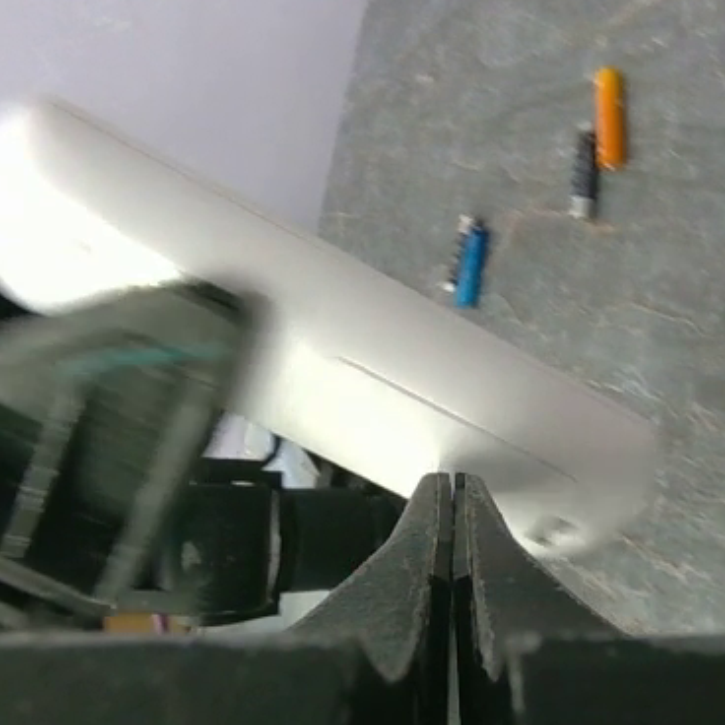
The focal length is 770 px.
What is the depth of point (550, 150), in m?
0.37
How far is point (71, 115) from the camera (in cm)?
13.1
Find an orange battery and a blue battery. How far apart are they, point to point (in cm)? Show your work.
Orange battery: at (611, 105), depth ~ 32.5 cm
Blue battery: at (475, 243), depth ~ 41.1 cm
Gap in the image plane ~ 7.0 cm
Depth gap = 41.1 - 32.5 = 8.6 cm
Total distance = sqrt(gap in the image plane**2 + depth gap**2) = sqrt(7.0**2 + 8.6**2) = 11.1 cm
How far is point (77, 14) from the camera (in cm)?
55.3
